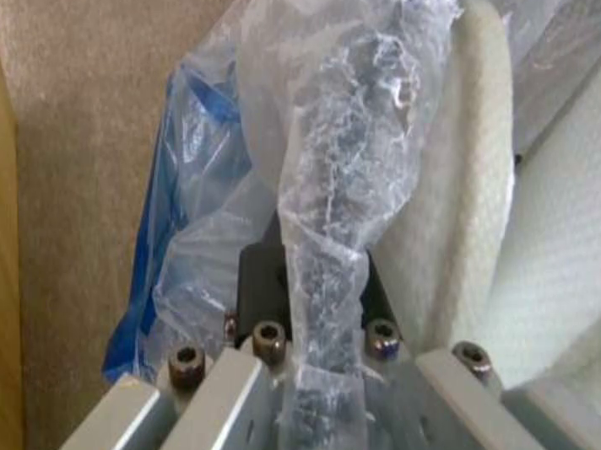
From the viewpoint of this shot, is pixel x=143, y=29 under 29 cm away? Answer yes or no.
No
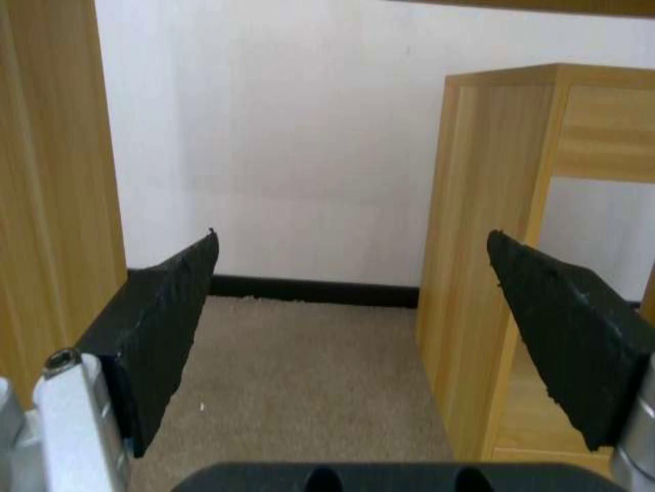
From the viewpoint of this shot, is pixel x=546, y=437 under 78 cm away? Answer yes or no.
Yes
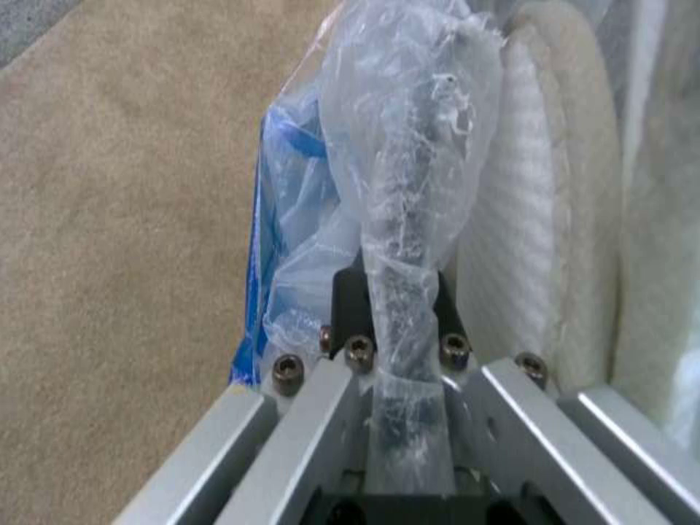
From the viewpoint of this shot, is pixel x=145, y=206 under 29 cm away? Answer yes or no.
No
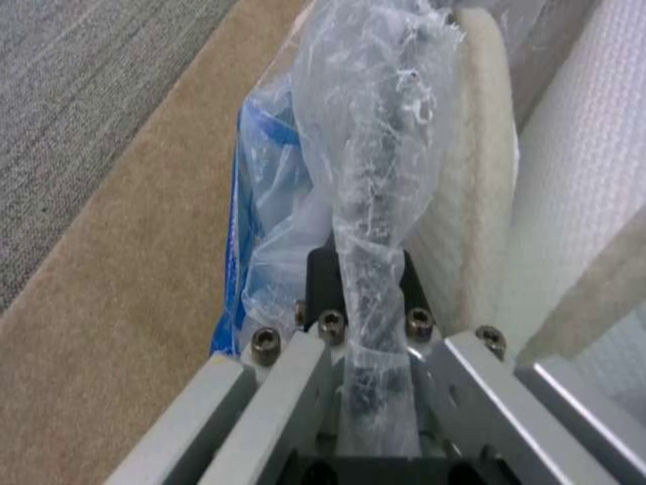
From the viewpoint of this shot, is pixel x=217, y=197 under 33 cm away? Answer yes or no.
No
